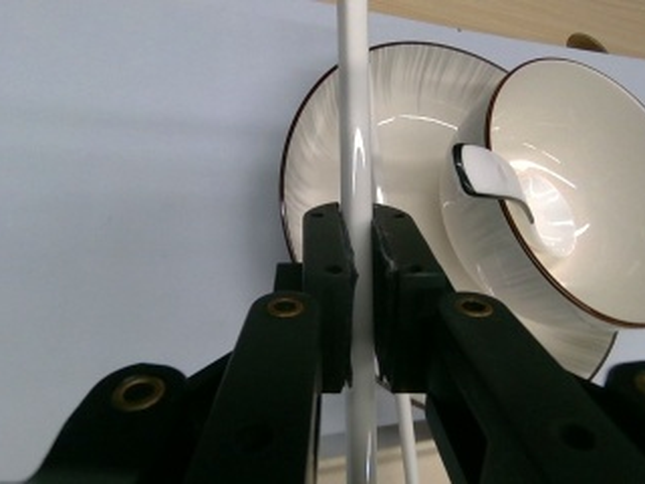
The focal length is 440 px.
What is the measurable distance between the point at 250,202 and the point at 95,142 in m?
0.070

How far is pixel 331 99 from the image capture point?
20.3cm

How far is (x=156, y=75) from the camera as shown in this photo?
205mm

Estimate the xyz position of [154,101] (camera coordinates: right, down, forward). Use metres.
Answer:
(-0.077, -0.064, 0.200)

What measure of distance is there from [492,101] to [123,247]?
0.154 metres

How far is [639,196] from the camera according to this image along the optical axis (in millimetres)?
200

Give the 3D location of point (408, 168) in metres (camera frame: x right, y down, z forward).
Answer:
(0.044, -0.038, 0.226)

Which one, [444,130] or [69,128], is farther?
[444,130]

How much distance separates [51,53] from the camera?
0.628 feet

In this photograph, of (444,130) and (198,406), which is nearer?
(198,406)

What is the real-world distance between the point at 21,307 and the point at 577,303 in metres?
0.197

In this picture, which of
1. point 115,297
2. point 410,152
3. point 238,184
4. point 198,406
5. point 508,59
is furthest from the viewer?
point 508,59

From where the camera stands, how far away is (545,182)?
0.714ft

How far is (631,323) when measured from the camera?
0.153 m

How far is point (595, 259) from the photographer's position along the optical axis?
0.205 metres

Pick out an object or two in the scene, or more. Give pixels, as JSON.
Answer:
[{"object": "chopstick", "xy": [355, 152]}]

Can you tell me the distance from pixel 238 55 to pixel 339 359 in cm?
18.9

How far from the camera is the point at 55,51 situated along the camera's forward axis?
0.630ft
